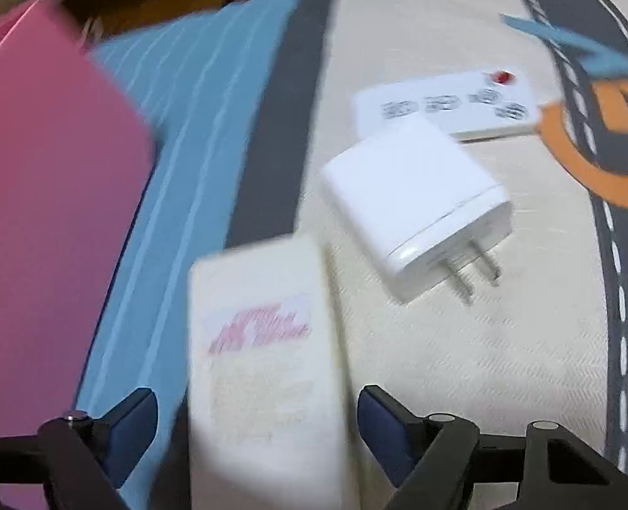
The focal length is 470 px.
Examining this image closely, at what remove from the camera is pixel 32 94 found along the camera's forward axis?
16.5 centimetres

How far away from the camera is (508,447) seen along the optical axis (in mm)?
82

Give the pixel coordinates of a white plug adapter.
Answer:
[416, 206]

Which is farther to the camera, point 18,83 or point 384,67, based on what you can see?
point 384,67

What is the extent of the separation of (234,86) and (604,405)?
235mm

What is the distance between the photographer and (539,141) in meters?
0.167

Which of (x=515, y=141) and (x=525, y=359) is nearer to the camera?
(x=525, y=359)

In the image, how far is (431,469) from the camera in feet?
0.239

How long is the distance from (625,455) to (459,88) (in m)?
0.158

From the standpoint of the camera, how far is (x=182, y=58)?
11.64 inches

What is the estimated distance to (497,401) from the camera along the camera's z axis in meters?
0.126

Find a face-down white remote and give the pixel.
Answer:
[269, 378]

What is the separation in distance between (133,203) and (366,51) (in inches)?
5.71

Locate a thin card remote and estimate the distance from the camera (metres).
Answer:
(447,108), 0.189 metres

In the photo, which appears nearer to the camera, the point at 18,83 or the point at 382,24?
the point at 18,83

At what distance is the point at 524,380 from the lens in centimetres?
12.6

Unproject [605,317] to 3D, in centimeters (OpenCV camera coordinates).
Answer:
(9.2, 1.7, 12.7)

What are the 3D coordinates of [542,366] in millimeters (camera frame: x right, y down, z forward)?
(69, 31, 126)

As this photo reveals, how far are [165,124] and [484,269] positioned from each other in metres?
0.192

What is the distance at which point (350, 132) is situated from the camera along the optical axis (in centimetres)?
20.5
